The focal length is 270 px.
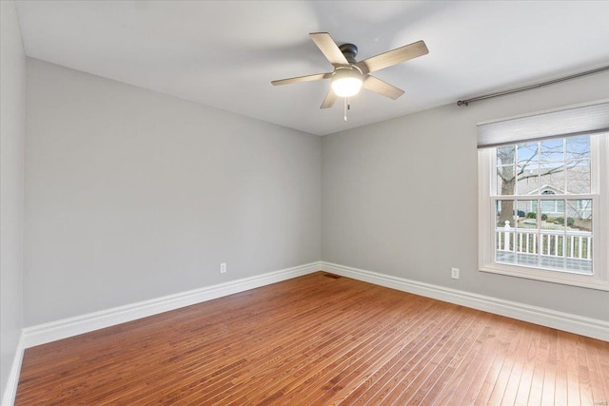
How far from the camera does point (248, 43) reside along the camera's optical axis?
2146mm

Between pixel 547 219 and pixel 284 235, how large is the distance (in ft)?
10.9

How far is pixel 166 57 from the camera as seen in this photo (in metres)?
2.38

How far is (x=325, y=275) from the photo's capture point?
15.3ft

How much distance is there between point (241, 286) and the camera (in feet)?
12.5

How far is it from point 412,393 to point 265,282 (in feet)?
8.67

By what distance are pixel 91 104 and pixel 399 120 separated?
144 inches

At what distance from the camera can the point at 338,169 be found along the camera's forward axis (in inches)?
186

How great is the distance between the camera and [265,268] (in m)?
4.13

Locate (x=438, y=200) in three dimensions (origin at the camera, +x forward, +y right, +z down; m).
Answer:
(3.52, 1.74, -0.04)

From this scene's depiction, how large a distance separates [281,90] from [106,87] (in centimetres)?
177

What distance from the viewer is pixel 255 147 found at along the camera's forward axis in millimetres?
4027

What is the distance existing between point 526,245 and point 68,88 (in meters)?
4.95

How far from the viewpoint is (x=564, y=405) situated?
66.2 inches

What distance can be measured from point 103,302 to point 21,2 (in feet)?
8.17

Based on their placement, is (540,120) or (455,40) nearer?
(455,40)

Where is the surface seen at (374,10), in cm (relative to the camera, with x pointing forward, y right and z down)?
(181, 47, -129)

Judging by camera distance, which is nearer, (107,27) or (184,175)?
(107,27)

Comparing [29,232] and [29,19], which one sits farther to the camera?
[29,232]

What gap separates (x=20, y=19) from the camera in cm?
188

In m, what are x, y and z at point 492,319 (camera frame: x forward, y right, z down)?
(2.92, 2.03, 1.25)

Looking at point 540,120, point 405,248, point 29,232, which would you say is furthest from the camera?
point 405,248

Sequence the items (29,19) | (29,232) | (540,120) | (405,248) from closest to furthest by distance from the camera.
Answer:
(29,19), (29,232), (540,120), (405,248)
